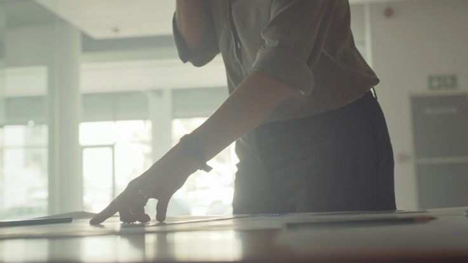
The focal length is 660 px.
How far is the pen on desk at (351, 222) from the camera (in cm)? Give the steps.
Edges: (283, 226), (436, 218)
Physical span ≈ 13.0 cm
Apparent span = √((436 − 283)² + (226 − 218)²) = 153 px
Distance = focal length × physical span ÷ apparent span = 660 × 13.0 ÷ 153 = 56.1 cm
